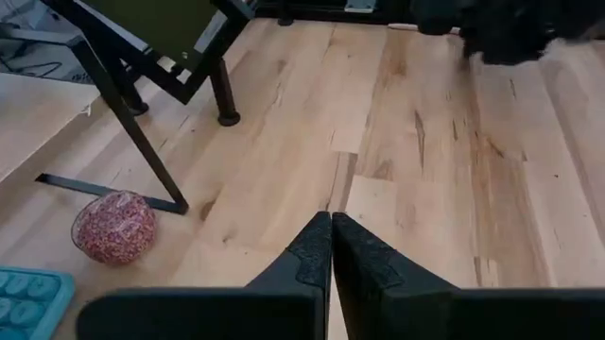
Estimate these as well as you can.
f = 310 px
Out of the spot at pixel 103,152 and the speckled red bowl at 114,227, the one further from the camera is the spot at pixel 103,152.
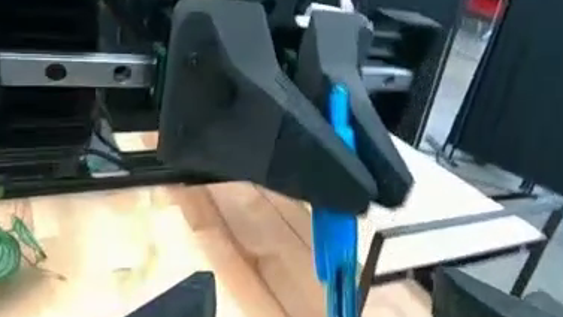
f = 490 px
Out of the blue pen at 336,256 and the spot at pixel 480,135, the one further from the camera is the spot at pixel 480,135.
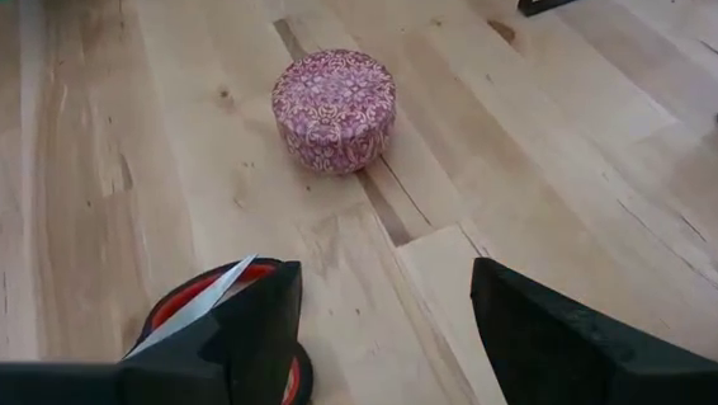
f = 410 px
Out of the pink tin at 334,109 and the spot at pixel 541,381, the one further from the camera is the pink tin at 334,109.
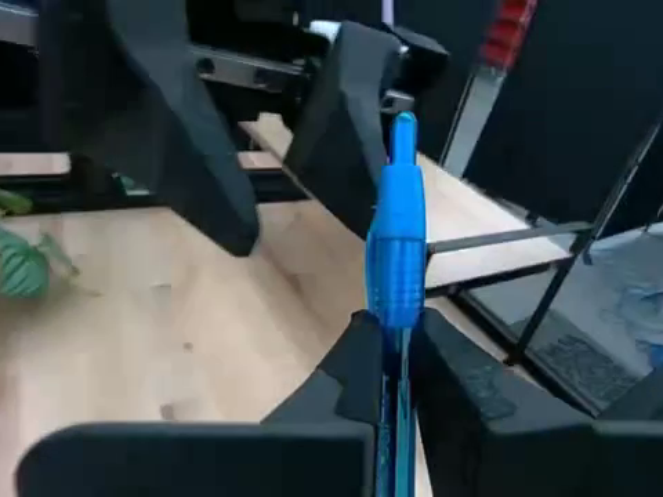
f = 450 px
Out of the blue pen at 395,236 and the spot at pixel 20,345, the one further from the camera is the spot at pixel 20,345.
